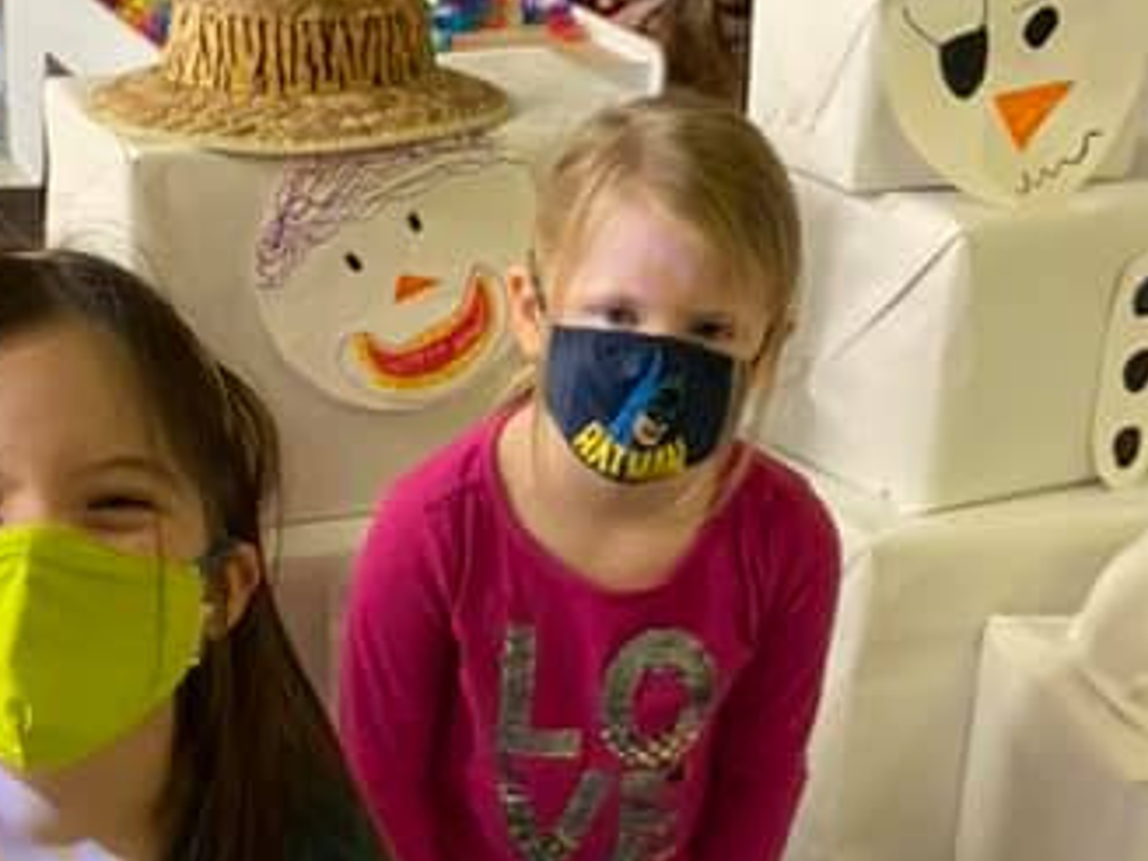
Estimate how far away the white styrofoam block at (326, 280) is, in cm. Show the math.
Opposite edges: (45, 234), (527, 234)
Actual size ≈ 30.8 cm
Size in the image = 527 - 45 = 482 px
Focal length ≈ 2460 px
Distance from the camera = focal length × actual size / size in the image = 2460 × 30.8 / 482 = 157.2 cm
